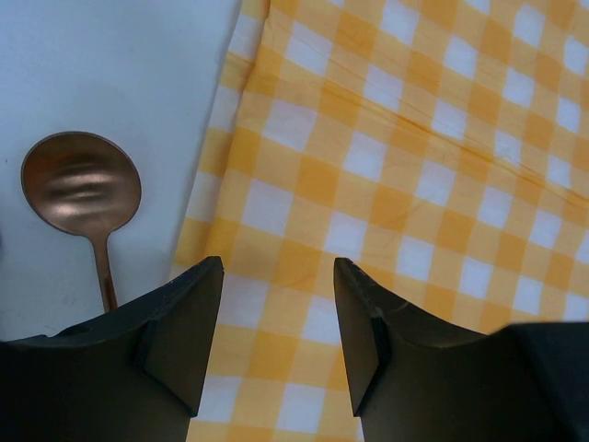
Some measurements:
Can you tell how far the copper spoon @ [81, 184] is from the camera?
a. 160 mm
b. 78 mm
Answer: a
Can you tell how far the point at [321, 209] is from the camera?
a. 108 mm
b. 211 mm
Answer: b
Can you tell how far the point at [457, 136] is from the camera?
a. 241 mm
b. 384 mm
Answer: a
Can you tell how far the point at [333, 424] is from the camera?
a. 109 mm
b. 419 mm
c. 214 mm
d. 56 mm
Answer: c
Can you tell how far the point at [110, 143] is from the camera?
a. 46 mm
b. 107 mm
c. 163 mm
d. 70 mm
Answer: c
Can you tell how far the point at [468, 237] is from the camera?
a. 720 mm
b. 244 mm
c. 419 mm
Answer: b
